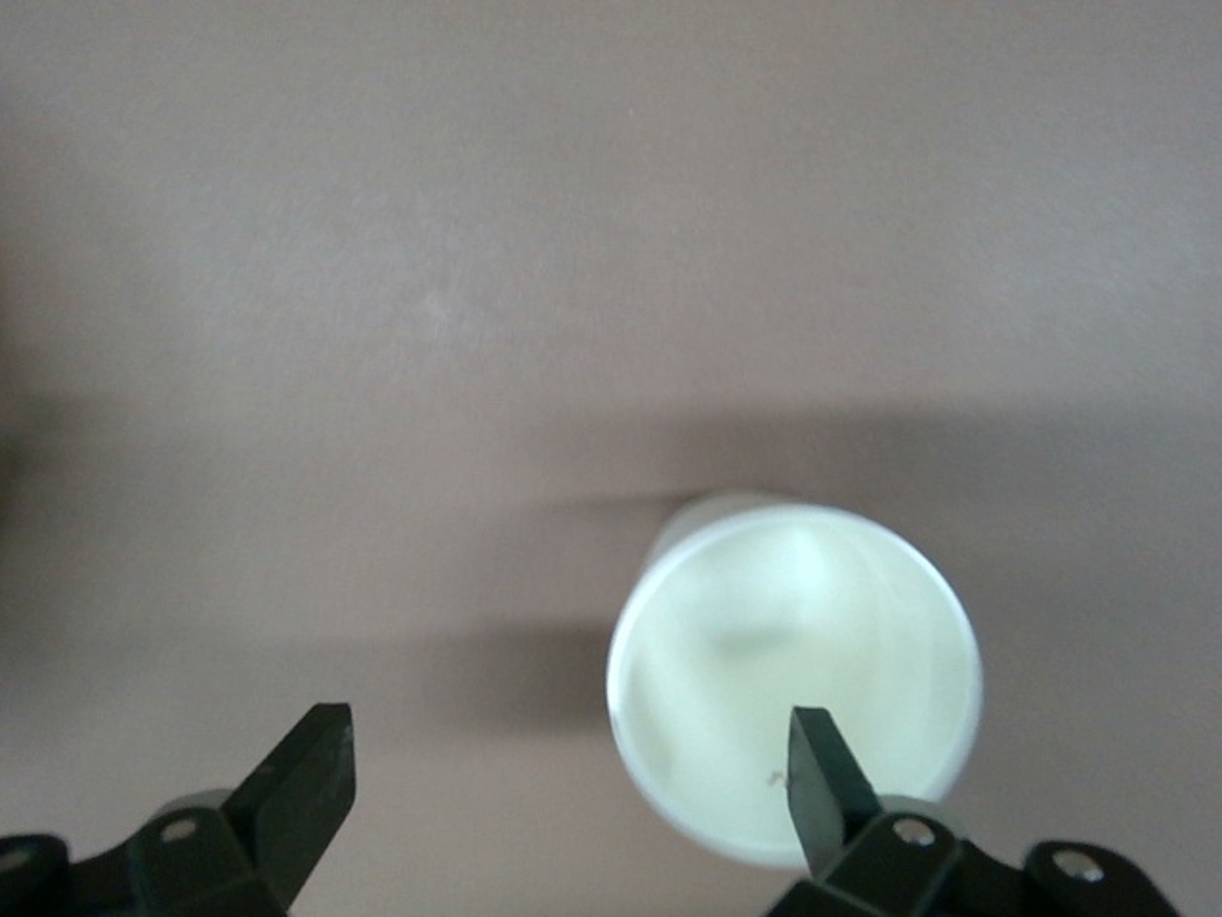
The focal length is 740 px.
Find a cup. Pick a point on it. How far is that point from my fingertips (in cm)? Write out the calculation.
Where the fingertips would meet: at (570, 746), depth ~ 16.4 cm
Cup: at (770, 606), depth ~ 23.1 cm
Ahead = object depth - fingertip depth = 23.1 - 16.4 = 6.7 cm
Right of the fingertips ~ 5.8 cm
Down from the fingertips ~ -1.9 cm
Total distance = sqrt(ahead**2 + right**2 + down**2) = sqrt(6.7**2 + 5.8**2 + (-1.9)**2) = 9.1 cm
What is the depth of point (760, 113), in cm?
21.5
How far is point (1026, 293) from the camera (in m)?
0.220
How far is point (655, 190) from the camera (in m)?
0.218
